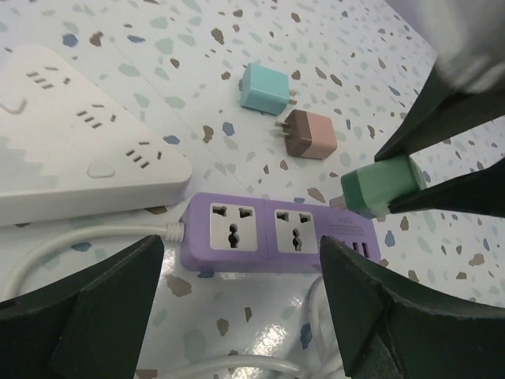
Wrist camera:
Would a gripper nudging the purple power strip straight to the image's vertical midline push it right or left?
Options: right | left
left
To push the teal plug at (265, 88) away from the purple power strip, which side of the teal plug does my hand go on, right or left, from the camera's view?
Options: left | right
right
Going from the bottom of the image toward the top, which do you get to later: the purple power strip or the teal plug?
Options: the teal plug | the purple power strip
the teal plug
